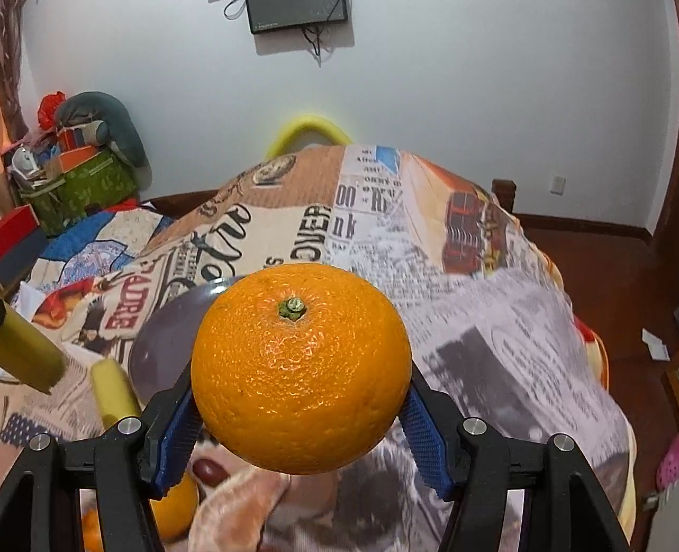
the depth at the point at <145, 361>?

I'd say 0.265 m.

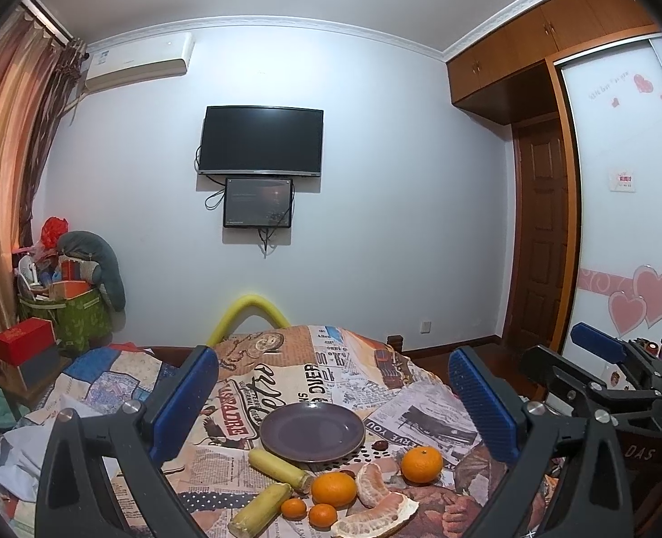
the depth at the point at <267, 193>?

I'd say 1.525 m.

